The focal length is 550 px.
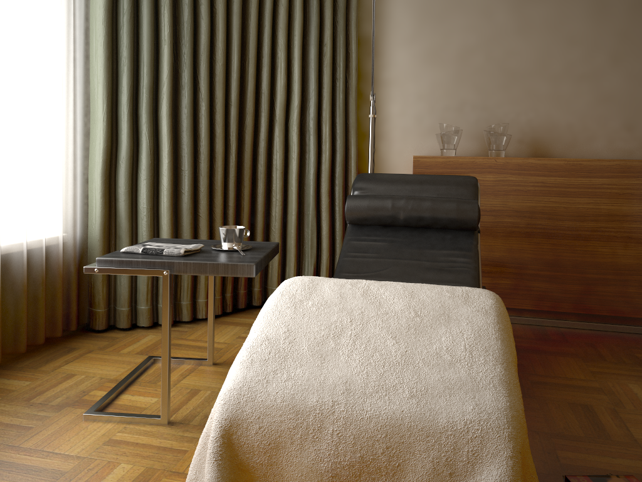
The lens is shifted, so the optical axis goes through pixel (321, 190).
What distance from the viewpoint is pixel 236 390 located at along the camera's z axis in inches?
45.0

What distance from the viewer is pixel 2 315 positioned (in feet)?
7.27

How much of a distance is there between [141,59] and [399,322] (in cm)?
198

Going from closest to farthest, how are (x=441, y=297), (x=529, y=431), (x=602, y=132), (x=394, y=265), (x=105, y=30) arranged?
(x=441, y=297), (x=529, y=431), (x=394, y=265), (x=105, y=30), (x=602, y=132)

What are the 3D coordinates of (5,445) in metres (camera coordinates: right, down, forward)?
(-0.91, 0.73, 1.60)

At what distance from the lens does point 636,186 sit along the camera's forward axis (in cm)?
283

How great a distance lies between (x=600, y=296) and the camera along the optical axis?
2889mm

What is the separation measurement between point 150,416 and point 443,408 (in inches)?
42.9

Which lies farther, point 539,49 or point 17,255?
point 539,49

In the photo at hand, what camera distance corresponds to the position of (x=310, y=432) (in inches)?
42.1

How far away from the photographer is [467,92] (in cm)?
342

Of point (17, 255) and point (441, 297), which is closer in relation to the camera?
point (441, 297)

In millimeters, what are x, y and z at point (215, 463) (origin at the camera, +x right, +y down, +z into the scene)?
(-203, 522, 1062)

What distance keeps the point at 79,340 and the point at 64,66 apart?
4.10 ft

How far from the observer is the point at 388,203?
236cm

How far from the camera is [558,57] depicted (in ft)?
10.8

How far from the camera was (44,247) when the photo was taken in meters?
2.36

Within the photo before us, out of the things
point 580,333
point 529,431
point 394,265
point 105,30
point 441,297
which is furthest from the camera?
point 580,333

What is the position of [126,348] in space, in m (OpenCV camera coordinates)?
(-0.86, 0.70, 2.46)

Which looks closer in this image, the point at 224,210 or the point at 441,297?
the point at 441,297

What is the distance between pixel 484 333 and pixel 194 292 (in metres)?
1.97

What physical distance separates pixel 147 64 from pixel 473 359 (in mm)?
2134

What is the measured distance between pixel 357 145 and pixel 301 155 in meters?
0.49
